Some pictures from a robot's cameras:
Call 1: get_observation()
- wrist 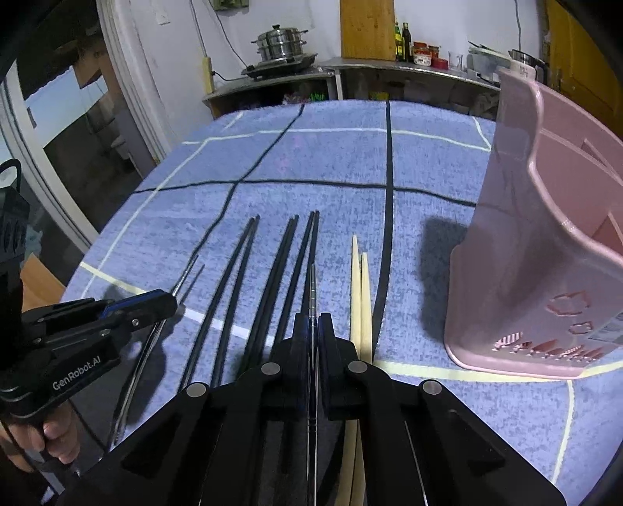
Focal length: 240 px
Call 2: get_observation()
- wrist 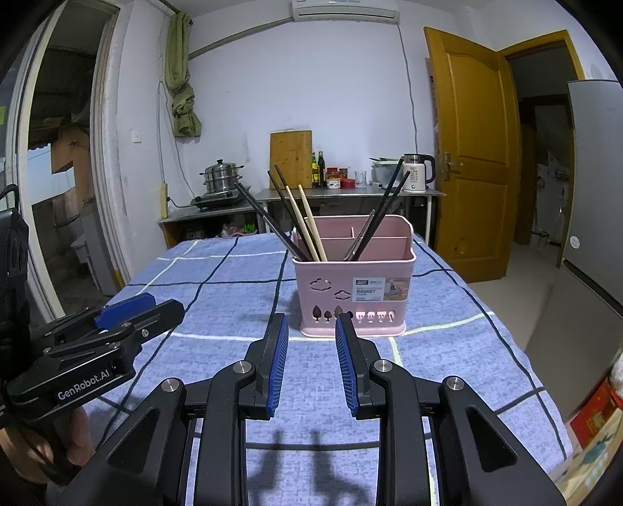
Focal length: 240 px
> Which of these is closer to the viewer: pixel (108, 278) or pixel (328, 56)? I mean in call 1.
Pixel (108, 278)
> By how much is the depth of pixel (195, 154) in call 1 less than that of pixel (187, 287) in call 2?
0.104 meters
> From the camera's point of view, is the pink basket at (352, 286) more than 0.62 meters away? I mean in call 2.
No
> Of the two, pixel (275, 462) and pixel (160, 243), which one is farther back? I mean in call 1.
Pixel (160, 243)
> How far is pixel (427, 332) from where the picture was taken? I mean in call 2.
0.288 meters
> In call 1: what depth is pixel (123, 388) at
0.130 meters
